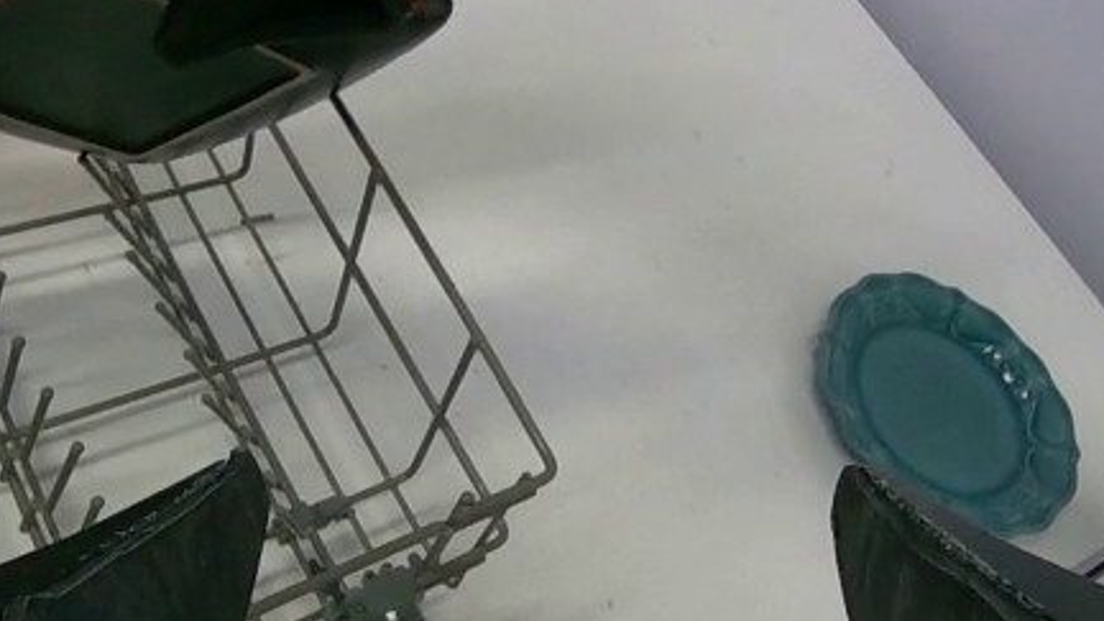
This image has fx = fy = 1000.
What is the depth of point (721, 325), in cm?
66.9
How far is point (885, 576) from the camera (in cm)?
12.5
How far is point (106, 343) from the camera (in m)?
0.51
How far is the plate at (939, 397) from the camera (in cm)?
70.1
